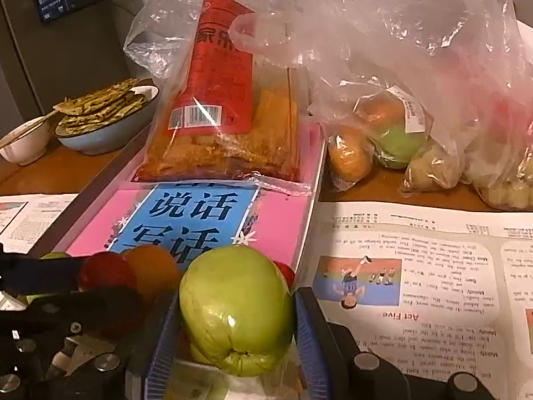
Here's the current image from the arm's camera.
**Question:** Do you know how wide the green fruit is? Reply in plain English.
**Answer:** About 3.8cm, judging by the image.

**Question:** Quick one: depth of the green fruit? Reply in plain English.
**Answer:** Depth: 10.2cm.

